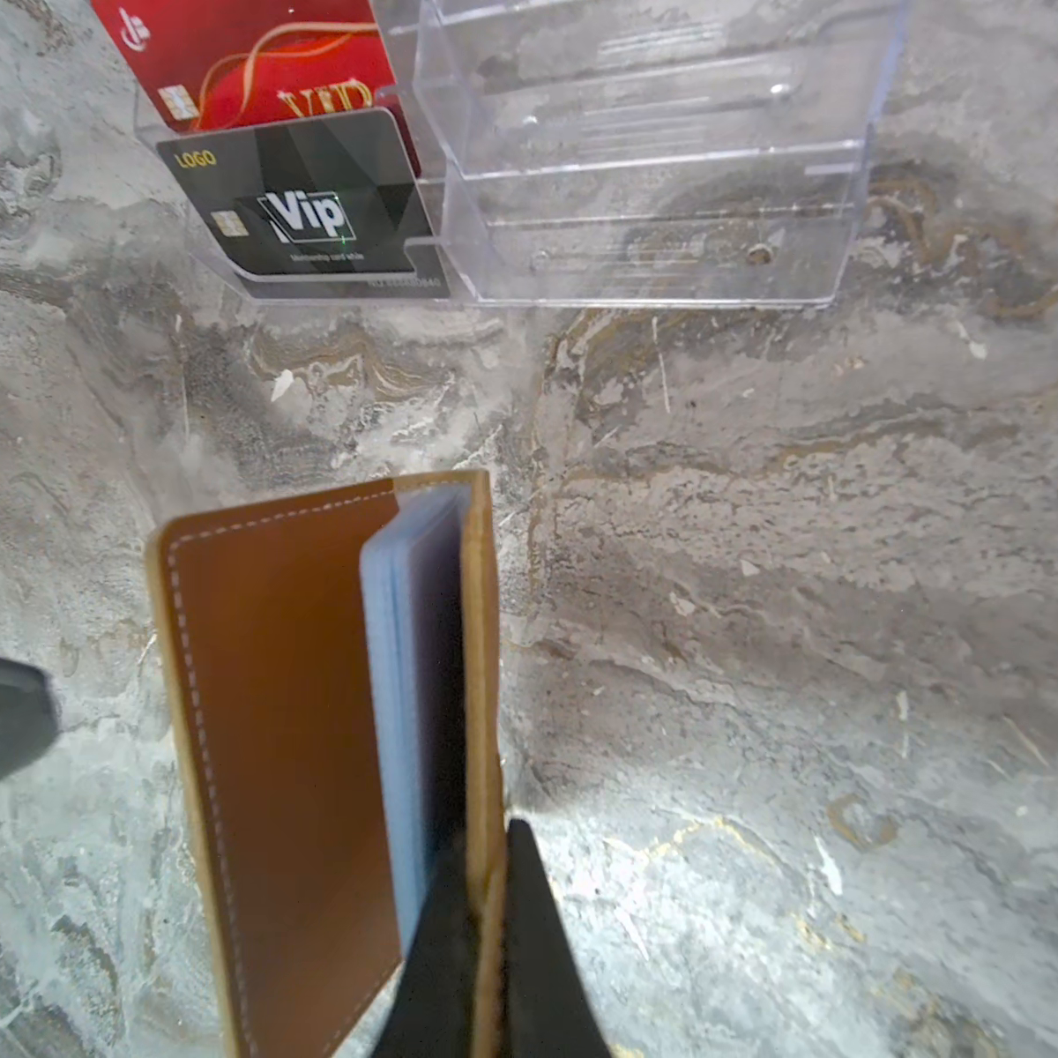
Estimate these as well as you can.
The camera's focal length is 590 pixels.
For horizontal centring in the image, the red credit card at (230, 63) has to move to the right.
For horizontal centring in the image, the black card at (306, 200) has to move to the right.
